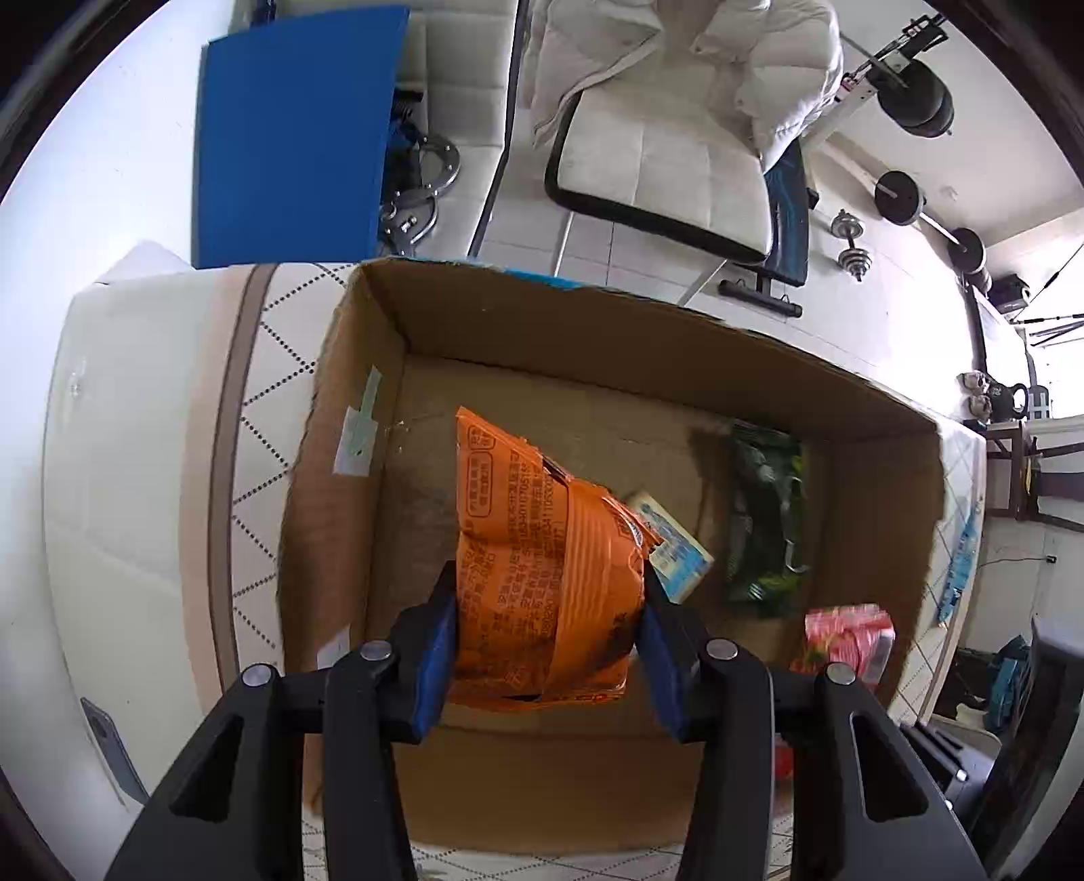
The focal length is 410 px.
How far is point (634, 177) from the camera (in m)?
0.591
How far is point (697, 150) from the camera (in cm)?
61.3
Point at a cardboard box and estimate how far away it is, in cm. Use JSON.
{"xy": [630, 390], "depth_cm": 24.5}
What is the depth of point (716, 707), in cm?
6.3
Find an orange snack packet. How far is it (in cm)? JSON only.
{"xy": [551, 555], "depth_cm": 10.0}
